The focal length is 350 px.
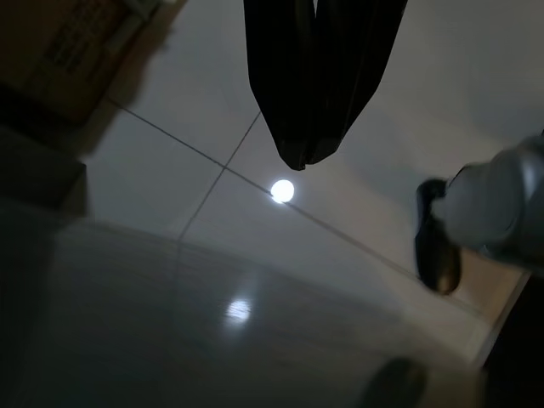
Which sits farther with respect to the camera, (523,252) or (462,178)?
(462,178)

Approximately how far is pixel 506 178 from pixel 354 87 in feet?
0.70

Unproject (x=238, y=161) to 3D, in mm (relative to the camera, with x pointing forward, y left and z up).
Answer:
(638, 63, 72)

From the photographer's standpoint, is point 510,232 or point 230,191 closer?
point 510,232

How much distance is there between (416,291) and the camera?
24.47 inches

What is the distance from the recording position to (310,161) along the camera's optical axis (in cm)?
9.2

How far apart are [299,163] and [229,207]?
552 millimetres

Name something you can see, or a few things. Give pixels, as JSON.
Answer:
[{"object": "cardboard box", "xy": [76, 51]}]

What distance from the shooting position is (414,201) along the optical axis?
621mm

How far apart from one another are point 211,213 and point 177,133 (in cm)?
17.1

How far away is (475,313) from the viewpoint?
1.982 feet

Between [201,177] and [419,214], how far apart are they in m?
0.40

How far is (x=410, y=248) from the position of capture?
0.62 metres

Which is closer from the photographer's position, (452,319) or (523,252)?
(523,252)

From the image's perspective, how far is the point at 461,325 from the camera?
0.61 m

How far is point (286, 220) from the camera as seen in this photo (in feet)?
2.06

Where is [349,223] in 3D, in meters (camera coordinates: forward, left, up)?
(0.619, -0.139, -0.043)

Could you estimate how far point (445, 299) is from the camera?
0.61m
